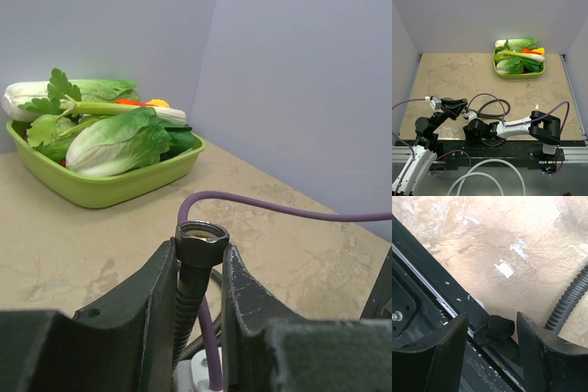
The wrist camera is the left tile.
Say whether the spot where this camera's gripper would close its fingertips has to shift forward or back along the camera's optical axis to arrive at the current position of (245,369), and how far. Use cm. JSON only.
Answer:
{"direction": "back", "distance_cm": 9.5}

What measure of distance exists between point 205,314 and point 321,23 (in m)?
0.791

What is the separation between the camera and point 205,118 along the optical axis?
1.033m

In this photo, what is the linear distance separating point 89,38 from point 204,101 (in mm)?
422

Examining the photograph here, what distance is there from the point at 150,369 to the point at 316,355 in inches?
2.42

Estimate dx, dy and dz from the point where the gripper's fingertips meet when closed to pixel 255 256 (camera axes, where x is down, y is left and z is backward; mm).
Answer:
(83, -104, -415)

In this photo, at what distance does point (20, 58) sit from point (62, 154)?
0.210m

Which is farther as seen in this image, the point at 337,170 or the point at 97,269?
the point at 337,170

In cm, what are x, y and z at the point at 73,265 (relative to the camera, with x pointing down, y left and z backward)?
(9.8, 17.3, -45.9)

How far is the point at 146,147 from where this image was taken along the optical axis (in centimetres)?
54.2

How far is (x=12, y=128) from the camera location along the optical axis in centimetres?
59.0

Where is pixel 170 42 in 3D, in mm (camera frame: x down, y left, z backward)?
(-405, 67, -846)

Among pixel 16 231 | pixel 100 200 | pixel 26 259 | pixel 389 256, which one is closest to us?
pixel 26 259

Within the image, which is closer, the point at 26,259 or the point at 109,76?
the point at 26,259

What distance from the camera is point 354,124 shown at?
29.12 inches

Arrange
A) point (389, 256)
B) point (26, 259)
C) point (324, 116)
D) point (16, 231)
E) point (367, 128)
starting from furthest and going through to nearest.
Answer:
point (324, 116) > point (367, 128) > point (389, 256) > point (16, 231) > point (26, 259)

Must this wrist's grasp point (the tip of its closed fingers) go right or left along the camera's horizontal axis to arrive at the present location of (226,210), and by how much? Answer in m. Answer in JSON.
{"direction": "right", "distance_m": 0.061}

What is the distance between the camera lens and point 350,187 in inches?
30.96

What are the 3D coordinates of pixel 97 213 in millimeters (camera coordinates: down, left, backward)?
(31, 172, -567)

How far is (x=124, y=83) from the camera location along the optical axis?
2.482 ft

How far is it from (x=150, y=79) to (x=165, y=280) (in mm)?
839

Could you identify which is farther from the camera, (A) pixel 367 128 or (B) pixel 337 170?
(B) pixel 337 170

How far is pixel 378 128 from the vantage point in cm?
70.7

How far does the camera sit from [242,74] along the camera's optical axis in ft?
2.953

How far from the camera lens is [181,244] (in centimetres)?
13.5

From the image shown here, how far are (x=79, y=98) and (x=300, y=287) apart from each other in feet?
1.698

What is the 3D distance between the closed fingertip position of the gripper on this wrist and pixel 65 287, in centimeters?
34.0
